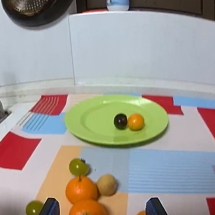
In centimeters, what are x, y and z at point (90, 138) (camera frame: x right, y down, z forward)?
(-3.1, 5.3, 32.6)

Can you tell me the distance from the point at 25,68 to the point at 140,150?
1.395 feet

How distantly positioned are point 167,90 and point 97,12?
273 mm

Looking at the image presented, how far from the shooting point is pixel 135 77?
1.675ft

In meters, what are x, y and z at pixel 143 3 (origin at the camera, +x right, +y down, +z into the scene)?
(0.100, -0.306, 0.480)

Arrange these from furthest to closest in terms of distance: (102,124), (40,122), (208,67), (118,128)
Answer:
(208,67) > (40,122) > (102,124) > (118,128)

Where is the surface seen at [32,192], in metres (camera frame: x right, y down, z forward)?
(-0.109, 0.118, 0.234)

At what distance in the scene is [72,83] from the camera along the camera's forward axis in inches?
21.12

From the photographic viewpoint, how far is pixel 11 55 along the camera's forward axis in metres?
0.518

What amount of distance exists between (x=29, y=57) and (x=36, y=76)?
0.065 metres

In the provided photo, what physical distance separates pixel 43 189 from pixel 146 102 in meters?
0.314

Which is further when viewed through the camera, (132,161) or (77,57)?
(77,57)

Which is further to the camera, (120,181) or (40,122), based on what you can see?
(40,122)

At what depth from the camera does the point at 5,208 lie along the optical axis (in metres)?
0.204

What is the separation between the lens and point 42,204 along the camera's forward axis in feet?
0.633

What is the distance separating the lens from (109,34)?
0.468m

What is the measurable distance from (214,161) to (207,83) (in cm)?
27.6

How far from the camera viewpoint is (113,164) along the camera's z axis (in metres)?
0.285

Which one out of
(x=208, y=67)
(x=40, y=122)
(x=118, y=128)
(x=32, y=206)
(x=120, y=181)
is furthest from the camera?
(x=208, y=67)

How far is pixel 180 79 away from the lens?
0.494m

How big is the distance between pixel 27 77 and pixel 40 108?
138mm

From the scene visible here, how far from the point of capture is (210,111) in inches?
17.76

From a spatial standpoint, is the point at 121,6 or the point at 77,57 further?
the point at 77,57
